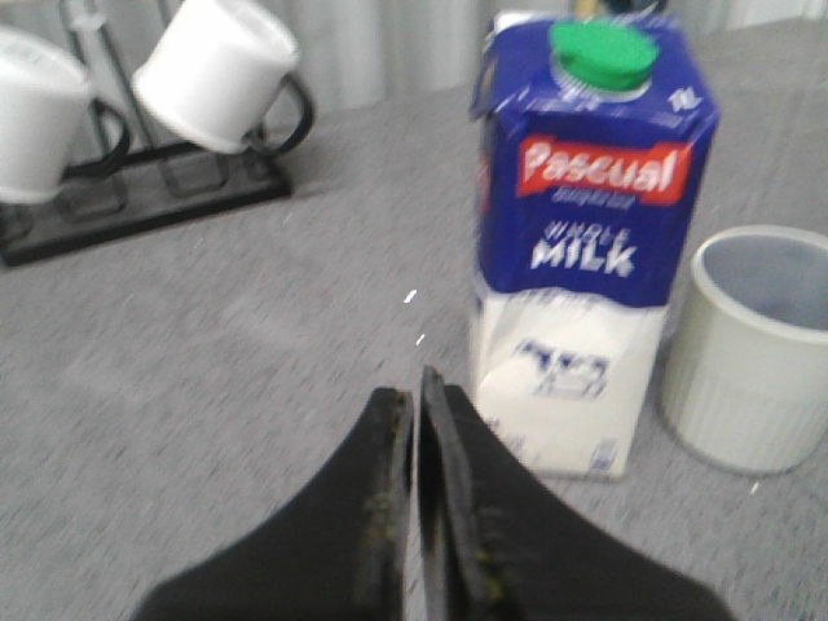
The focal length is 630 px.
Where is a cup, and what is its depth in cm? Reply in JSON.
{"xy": [745, 375], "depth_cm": 26.9}
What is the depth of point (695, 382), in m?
0.29
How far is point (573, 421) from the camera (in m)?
0.28
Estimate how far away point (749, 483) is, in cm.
30.5
